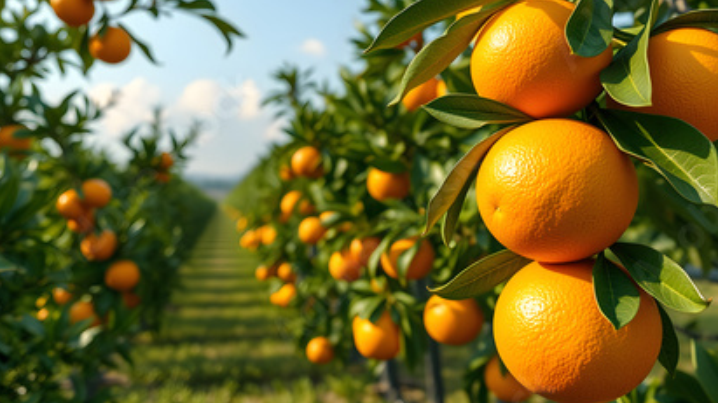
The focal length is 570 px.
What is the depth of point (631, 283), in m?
0.263
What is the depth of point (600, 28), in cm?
24.7
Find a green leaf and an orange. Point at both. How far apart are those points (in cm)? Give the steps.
Green leaf: at (437, 11), depth ~ 27.3 cm
Orange: at (572, 337), depth ~ 26.3 cm
Gap across the image ~ 16.7 cm
Depth gap = 27.3 - 26.3 = 1.0 cm
Total distance = sqrt(gap across the image**2 + depth gap**2) = sqrt(16.7**2 + 1.0**2) = 16.7 cm
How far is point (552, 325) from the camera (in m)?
0.263
